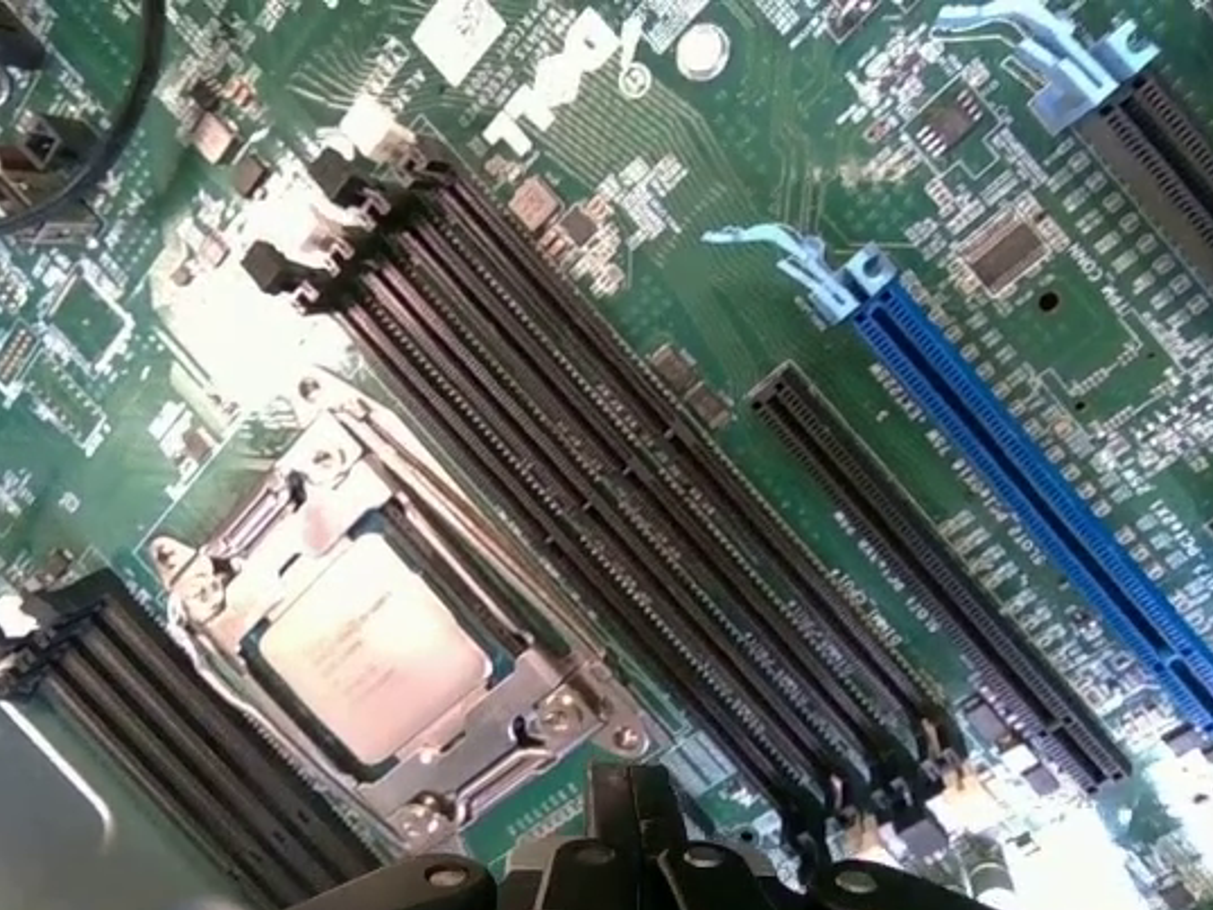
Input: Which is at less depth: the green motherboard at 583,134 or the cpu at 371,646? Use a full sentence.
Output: Of the green motherboard at 583,134 and the cpu at 371,646, nearest the camera position is the green motherboard.
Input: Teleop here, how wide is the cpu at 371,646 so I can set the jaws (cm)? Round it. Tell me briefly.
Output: Edge to edge, the cpu at 371,646 spans 4 cm.
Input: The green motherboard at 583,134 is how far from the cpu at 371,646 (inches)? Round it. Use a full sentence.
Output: The Euclidean distance from the cpu at 371,646 to the green motherboard at 583,134 measures 4 in.
